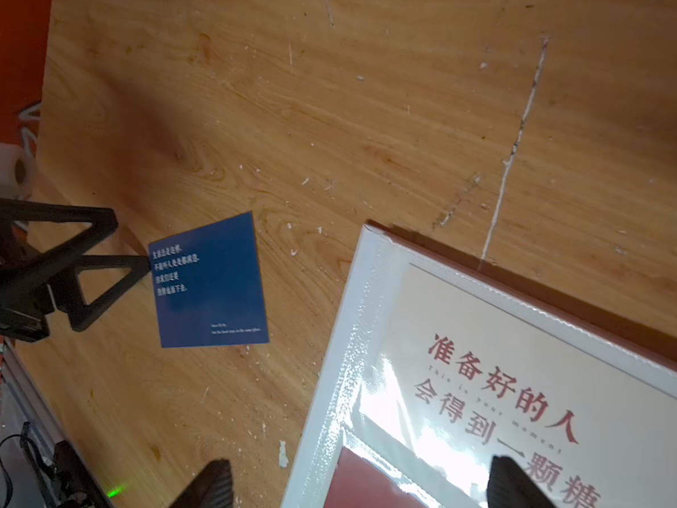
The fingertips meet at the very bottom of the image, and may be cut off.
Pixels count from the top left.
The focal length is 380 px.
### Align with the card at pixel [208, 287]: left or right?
left

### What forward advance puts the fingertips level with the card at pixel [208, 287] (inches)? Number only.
9

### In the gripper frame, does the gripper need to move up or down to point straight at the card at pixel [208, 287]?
down

